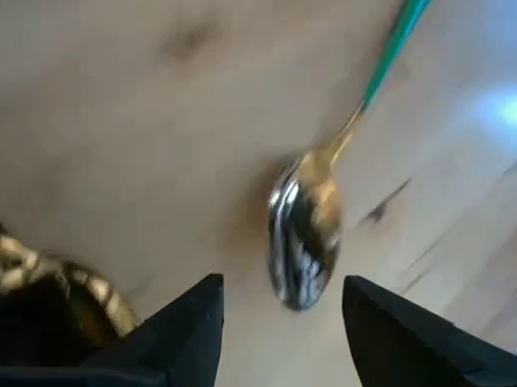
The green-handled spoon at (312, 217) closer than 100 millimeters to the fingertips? yes
